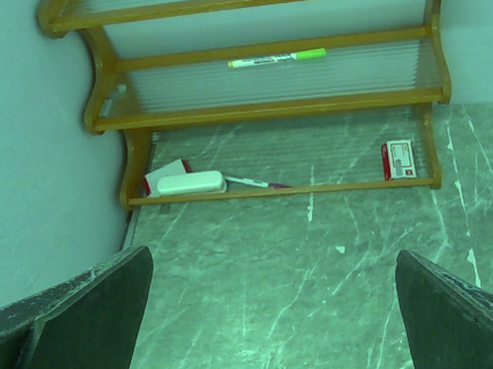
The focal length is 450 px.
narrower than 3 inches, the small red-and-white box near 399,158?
Yep.
